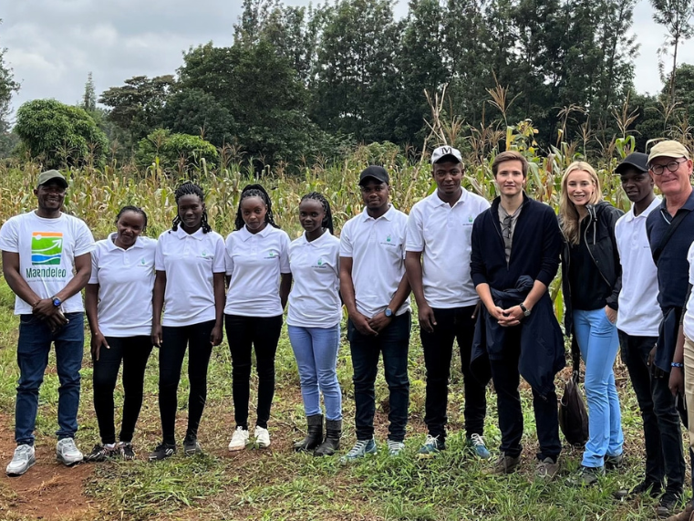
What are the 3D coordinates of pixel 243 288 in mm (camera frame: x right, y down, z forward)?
(-691, 188, 5520)

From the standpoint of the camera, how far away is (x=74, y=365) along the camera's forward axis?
5.55m

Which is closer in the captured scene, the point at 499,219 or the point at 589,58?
the point at 499,219

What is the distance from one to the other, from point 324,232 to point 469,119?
2766 cm

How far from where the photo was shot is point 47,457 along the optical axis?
5807mm

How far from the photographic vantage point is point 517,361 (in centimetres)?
490

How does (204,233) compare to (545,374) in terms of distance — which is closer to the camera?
(545,374)

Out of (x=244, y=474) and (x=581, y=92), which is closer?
(x=244, y=474)

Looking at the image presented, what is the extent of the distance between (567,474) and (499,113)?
1098 inches

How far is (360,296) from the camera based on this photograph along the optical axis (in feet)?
17.5

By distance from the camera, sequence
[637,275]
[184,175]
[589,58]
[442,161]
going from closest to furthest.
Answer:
[637,275], [442,161], [184,175], [589,58]

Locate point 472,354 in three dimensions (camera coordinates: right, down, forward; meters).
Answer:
(0.78, 0.58, 4.94)

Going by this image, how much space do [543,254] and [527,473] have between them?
138cm

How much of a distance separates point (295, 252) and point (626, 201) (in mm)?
3435

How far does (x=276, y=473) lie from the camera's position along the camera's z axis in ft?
17.3

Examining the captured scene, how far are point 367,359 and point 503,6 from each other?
101 ft

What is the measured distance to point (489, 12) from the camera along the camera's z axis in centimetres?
3429

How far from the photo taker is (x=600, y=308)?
473cm

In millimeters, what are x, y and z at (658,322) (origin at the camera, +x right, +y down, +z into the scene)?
(1690, 336, 4257)

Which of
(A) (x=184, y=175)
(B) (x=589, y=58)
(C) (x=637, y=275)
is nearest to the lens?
(C) (x=637, y=275)

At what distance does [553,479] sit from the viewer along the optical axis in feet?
15.7

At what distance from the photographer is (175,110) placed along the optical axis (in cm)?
3005

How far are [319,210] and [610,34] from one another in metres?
31.1
